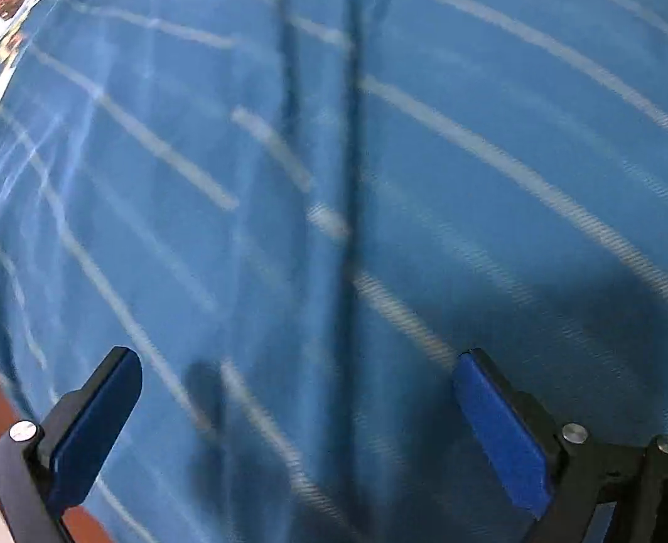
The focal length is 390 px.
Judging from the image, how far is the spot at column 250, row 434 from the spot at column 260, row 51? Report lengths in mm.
174 mm
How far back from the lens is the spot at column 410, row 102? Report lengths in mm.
142 mm
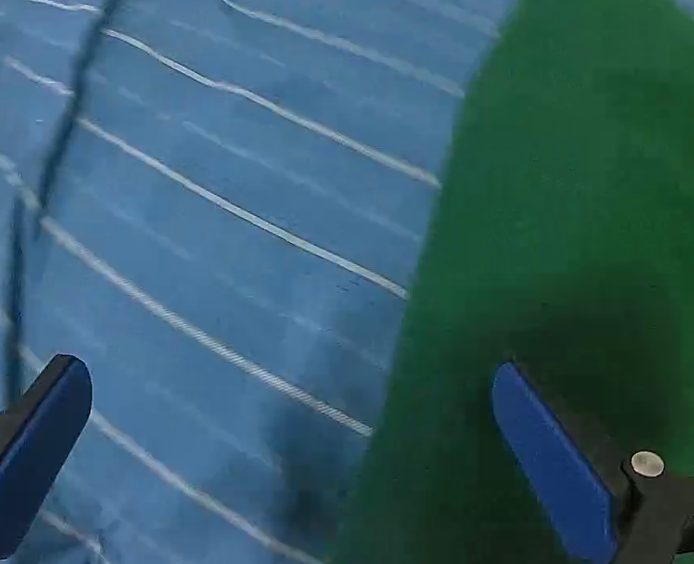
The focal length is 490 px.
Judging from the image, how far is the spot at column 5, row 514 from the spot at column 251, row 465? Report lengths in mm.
171 mm
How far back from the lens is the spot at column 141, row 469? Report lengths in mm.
221 mm
